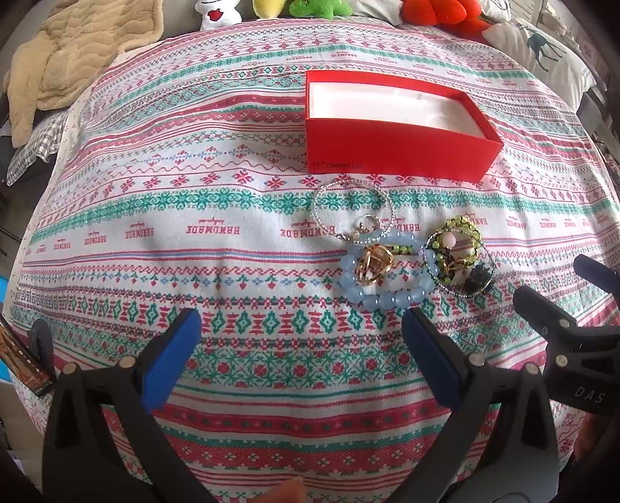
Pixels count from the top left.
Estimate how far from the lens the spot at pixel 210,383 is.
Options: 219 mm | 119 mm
119 mm
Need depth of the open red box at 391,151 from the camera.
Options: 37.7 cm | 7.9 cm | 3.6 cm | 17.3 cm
17.3 cm
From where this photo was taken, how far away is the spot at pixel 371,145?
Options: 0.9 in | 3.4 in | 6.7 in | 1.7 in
6.7 in
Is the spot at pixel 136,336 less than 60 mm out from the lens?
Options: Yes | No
No
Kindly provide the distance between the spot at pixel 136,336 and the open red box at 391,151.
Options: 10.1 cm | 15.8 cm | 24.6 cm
24.6 cm
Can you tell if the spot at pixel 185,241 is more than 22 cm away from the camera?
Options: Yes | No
No
